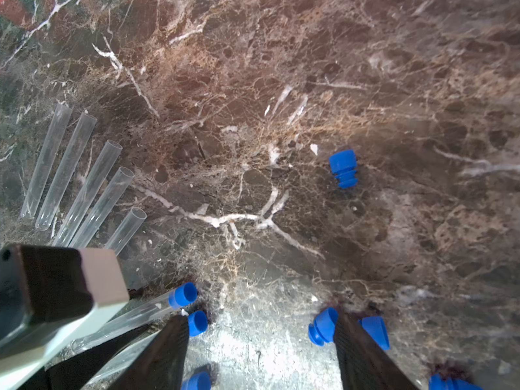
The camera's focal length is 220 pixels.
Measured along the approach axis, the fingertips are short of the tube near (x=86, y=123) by 21 centimeters.
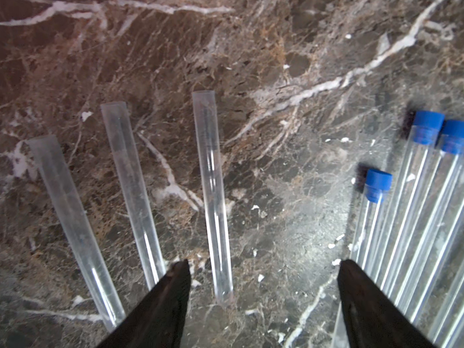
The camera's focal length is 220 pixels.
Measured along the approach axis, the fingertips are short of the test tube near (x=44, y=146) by 9 centimeters.
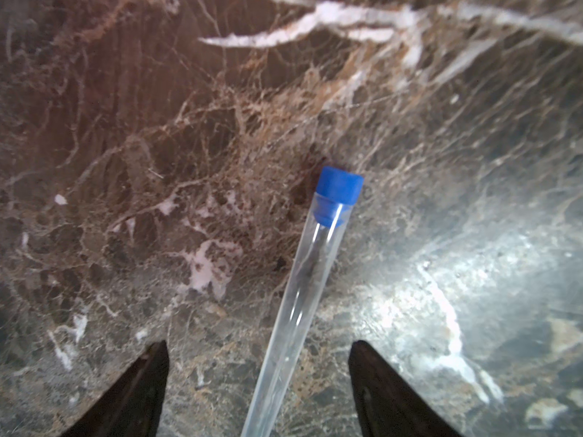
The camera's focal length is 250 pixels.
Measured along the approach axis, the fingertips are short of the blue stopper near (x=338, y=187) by 3 centimeters.
